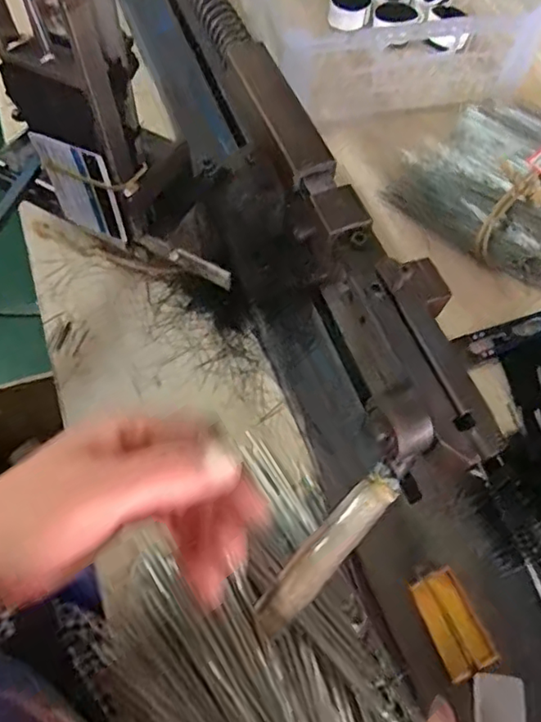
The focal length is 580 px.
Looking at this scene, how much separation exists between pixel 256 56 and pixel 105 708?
1.425 feet

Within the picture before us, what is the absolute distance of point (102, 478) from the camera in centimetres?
25.0

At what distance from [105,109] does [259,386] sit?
0.231 m

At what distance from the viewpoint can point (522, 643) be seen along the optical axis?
0.357m

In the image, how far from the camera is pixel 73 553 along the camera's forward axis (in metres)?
0.252

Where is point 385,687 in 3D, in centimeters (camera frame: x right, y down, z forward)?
(6.6, 18.1, 35.0)

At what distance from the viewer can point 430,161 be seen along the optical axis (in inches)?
20.18

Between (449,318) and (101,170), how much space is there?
293 mm

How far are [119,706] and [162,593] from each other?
0.062 meters

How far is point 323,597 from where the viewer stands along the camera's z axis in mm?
369

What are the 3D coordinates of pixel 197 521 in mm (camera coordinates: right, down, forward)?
(-33, 72, 280)

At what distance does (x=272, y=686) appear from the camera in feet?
1.114

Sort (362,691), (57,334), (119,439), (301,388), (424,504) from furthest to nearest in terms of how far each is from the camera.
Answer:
(57,334), (301,388), (424,504), (362,691), (119,439)

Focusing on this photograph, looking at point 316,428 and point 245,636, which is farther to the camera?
point 316,428

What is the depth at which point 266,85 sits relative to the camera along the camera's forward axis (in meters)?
0.407

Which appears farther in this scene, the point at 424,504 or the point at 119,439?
the point at 424,504

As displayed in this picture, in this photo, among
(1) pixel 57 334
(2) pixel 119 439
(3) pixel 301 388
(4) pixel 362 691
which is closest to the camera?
(2) pixel 119 439

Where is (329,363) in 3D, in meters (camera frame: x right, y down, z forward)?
(0.043, 0.001, 0.423)

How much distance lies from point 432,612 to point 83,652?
21.8cm

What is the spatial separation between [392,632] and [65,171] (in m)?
0.352

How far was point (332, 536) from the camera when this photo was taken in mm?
289

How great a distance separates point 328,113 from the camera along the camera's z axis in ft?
1.845

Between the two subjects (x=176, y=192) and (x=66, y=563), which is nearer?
(x=66, y=563)
